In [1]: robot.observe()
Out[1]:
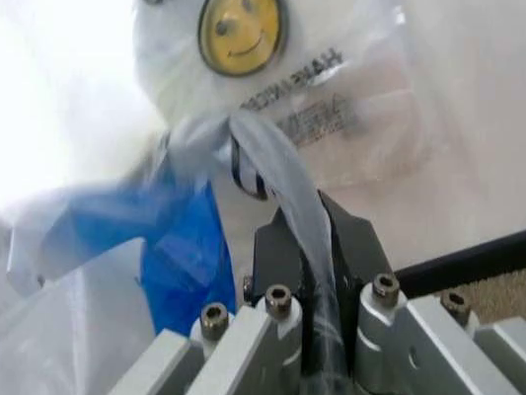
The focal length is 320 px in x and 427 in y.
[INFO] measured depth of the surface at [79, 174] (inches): 24
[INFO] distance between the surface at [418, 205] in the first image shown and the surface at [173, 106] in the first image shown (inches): 14
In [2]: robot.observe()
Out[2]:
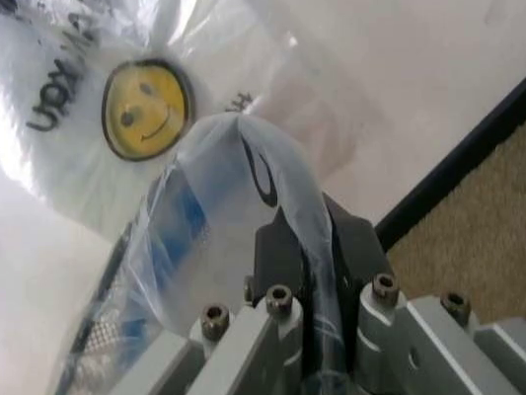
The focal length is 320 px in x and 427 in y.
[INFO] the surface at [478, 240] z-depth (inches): 18
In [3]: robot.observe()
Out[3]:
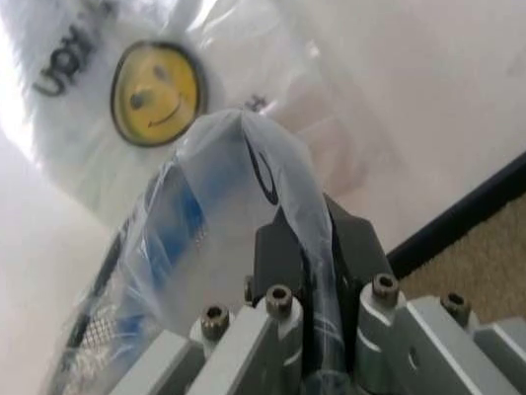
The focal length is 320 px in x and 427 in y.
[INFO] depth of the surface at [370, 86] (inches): 15
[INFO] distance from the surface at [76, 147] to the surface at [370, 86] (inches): 14
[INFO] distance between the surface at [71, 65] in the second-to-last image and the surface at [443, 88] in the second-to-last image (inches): 18
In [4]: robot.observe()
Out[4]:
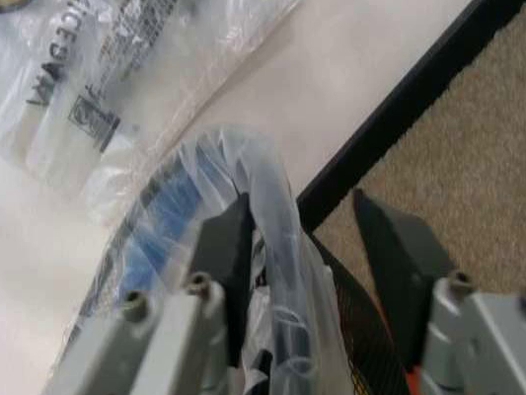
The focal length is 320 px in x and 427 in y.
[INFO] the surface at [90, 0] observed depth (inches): 11
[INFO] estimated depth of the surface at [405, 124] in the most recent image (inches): 16
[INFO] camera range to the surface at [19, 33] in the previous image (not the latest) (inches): 13
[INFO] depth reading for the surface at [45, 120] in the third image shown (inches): 14
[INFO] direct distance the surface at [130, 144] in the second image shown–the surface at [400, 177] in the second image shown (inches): 15
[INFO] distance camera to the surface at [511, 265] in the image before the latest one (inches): 17
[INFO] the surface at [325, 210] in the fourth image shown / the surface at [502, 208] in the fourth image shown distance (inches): 8
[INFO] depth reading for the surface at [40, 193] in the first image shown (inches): 26
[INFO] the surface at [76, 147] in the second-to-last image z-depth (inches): 15
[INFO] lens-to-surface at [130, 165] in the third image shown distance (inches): 16
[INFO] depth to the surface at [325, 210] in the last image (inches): 18
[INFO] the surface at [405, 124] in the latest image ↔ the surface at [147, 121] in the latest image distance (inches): 12
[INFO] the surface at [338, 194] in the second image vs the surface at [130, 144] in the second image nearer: surface at [130, 144] in the second image
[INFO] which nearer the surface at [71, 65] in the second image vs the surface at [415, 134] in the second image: surface at [71, 65] in the second image
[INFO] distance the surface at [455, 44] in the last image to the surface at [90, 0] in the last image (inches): 15
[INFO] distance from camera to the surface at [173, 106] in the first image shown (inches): 17
